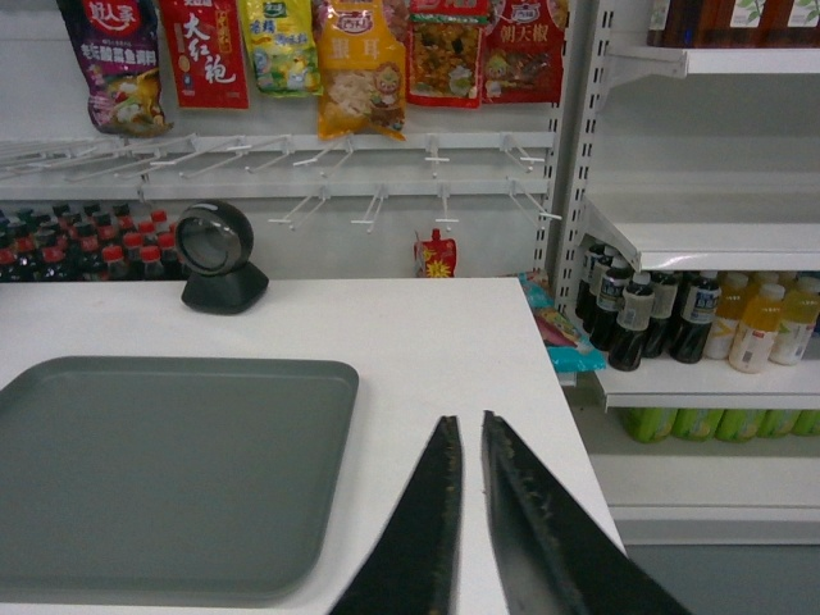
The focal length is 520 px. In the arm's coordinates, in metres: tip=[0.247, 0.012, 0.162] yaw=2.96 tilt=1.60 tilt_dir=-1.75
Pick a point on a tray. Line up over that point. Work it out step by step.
Tray: pixel (168, 475)
Going straight down, the gripper lands: below the picture
Gap right in the picture ≈ -0.218 m
Gap up in the picture ≈ 0.225 m
Picture right, in the arm's axes = (cos(yaw), sin(yaw)) = (cos(2.96), sin(2.96)) = (-0.984, 0.181)
Picture up, in the arm's axes = (-sin(yaw), cos(yaw)) = (-0.181, -0.984)
Move = gap right * picture right + gap up * picture up = -0.218 * (-0.984, 0.181) + 0.225 * (-0.181, -0.984) = (0.174, -0.261) m
Goal = tip + move = (0.247, 0.012) + (0.174, -0.261) = (0.421, -0.249) m
Distance to move = sqrt(0.174^2 + (-0.261)^2) = 0.314 m
Lined up to begin with (within 0.02 m)? 0.314 >= 0.02, so no
